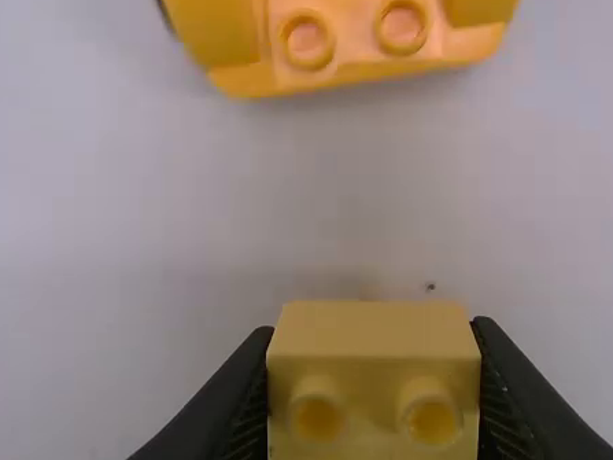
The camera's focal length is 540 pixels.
(1) From the camera's perspective on the wrist, up or down to point at the yellow block near (373, 348)?
Solution: up
